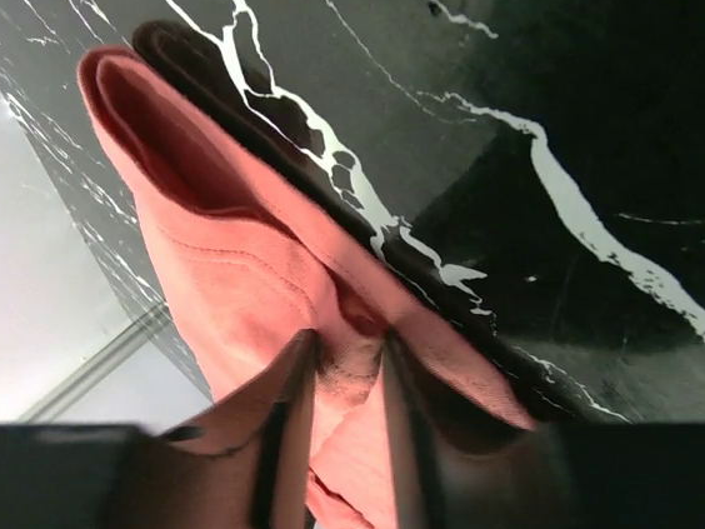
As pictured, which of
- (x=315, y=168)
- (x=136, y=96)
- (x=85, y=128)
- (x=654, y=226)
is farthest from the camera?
(x=85, y=128)

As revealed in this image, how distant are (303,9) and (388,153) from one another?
0.100 feet

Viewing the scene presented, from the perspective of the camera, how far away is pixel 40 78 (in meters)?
0.23

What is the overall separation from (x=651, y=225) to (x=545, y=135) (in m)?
0.02

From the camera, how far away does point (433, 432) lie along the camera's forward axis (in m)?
0.07

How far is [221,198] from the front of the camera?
0.15 meters

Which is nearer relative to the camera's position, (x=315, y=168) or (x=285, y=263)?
(x=315, y=168)

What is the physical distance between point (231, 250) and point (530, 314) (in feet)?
0.29

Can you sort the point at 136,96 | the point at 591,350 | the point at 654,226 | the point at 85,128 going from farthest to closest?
the point at 85,128, the point at 136,96, the point at 591,350, the point at 654,226

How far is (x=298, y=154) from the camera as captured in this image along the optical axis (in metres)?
0.12

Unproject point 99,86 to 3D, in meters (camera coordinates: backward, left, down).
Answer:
(-0.138, 0.071, -0.050)

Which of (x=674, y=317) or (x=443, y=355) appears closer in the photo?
(x=674, y=317)

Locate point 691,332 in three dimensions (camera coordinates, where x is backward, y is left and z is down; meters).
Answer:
(-0.077, -0.055, 0.011)

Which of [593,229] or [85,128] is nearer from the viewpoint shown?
[593,229]

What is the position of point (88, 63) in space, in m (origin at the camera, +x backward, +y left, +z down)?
(-0.138, 0.074, -0.056)

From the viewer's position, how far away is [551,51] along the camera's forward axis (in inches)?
2.55

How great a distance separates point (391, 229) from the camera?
0.12 meters

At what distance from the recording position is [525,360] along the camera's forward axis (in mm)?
113

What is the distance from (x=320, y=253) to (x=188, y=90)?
0.06 metres

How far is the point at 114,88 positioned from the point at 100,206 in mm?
223

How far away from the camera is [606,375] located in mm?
98

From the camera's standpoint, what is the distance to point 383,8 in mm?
79

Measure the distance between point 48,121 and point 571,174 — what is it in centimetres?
30.0
